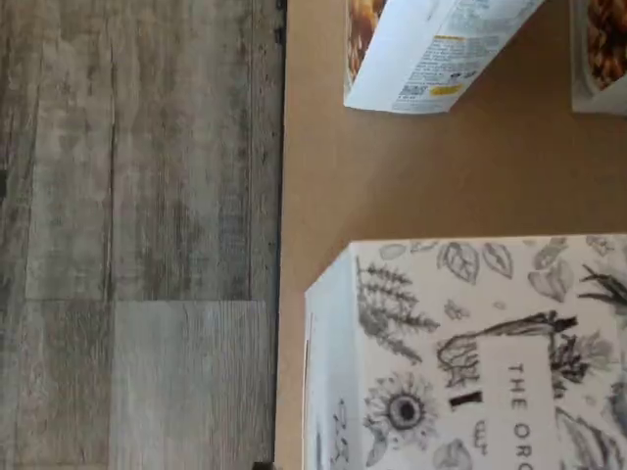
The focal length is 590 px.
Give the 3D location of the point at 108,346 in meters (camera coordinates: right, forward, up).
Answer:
(-0.130, 0.361, -0.061)

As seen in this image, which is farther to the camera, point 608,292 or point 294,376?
point 294,376

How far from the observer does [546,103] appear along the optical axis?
32.8 cm

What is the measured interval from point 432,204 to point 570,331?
0.645ft

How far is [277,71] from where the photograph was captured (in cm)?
39.7

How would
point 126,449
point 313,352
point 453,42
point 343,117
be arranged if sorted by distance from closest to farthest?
point 313,352, point 453,42, point 343,117, point 126,449

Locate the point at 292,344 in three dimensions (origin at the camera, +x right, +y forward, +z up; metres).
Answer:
(-0.015, 0.299, -0.050)

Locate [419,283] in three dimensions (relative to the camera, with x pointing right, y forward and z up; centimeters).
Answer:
(2.1, 12.4, -0.8)

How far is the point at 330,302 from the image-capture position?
168mm

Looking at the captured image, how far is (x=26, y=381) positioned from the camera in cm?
35.3

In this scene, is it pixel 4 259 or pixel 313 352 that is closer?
pixel 313 352

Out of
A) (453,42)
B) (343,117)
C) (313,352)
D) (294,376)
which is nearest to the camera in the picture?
(313,352)

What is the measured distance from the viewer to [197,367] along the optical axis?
0.365 m

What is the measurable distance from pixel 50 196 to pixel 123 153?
0.052m

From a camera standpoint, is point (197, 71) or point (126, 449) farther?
point (197, 71)

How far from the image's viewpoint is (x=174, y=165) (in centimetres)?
38.1

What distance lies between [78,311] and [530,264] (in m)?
0.306

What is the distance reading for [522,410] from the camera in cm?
11.9

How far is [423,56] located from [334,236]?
0.102 metres

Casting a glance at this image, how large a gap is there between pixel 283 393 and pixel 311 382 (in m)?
0.073

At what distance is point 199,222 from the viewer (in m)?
0.377

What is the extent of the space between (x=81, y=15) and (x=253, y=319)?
0.747 feet

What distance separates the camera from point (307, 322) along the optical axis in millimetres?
282
